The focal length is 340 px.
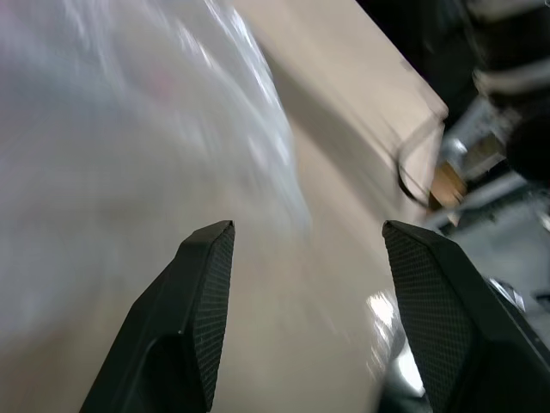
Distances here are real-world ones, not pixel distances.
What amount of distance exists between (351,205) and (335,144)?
0.057 m

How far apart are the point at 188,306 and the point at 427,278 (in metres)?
0.051

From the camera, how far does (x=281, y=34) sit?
0.316 metres

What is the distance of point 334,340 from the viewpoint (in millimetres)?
177

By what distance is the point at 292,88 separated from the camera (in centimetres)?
27.6

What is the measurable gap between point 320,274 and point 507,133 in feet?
0.590

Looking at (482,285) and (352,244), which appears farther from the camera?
(352,244)

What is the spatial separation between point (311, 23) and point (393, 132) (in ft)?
0.501

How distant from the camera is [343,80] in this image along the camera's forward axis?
351mm

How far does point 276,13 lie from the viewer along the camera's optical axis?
33.3cm

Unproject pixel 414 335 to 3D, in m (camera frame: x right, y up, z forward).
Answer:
(0.033, -0.031, 0.080)

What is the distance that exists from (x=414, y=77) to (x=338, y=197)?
41.2cm

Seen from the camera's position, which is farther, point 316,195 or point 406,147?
point 406,147

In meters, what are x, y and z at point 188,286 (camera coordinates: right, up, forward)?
(-0.017, -0.016, 0.067)

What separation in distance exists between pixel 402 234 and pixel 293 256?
101mm

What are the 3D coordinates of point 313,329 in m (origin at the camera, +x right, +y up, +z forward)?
(0.020, -0.062, 0.172)

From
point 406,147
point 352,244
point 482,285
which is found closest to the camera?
point 482,285

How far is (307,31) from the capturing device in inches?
14.09

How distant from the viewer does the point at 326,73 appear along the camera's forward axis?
0.334m

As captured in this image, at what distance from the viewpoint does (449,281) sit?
66 millimetres

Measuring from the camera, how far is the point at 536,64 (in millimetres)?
212

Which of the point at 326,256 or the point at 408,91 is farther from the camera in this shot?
the point at 408,91

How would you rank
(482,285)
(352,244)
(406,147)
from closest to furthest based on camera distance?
(482,285), (352,244), (406,147)
